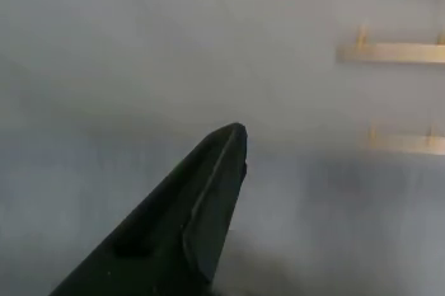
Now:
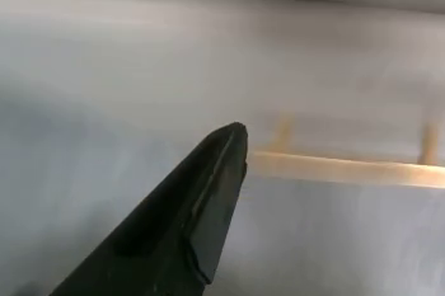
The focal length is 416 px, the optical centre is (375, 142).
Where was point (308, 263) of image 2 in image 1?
[357, 273]
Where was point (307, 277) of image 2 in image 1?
[355, 285]
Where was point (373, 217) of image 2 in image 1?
[412, 235]
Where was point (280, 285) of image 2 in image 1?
[332, 292]
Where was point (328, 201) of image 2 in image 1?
[375, 221]
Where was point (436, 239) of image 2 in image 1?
out of view
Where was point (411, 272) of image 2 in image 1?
out of view
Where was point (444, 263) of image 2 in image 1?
out of view
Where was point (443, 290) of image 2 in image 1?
out of view
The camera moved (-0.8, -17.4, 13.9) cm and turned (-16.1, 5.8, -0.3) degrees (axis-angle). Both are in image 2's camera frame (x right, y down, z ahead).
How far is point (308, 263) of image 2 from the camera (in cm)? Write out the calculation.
Same point in image 1: (357, 273)
Lens distortion: small
Without the rotation = (357, 273) rotated by (16.1, -5.8, 0.3) degrees = (316, 152)
Shift in y = 152 − 263 = -111 px
Pixels from centre = 152 − 142 = 10 px
Depth = (focal length × move down − pixels from centre × move ahead) / shift = (416 × (-17.4) − 10 × 13.9) / (-111) = (-7238.4 − 139) / (-111) = -7377.4 / (-111) = 66.5 cm
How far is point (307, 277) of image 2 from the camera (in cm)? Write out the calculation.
Same point in image 1: (355, 285)
Lens distortion: small
Without the rotation = (355, 285) rotated by (16.1, -5.8, 0.3) degrees = (314, 163)
Shift in y = 163 − 277 = -114 px
Pixels from centre = 163 − 142 = 21 px
Depth = (focal length × move down − pixels from centre × move ahead) / shift = (416 × (-17.4) − 21 × 13.9) / (-114) = (-7238.4 − 291.9) / (-114) = -7530.3 / (-114) = 66.1 cm
